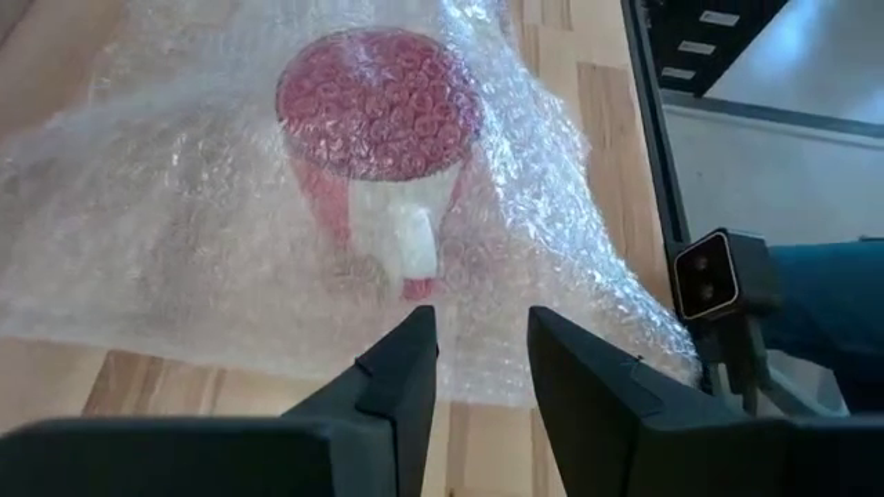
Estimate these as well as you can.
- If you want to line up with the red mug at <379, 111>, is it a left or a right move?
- left
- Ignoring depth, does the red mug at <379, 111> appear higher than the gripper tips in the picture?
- yes
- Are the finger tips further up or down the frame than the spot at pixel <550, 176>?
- down
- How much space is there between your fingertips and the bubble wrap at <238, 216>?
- roughly 21.7 cm
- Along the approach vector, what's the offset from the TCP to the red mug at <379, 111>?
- roughly 10.2 cm
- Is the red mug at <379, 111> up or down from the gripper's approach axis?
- up
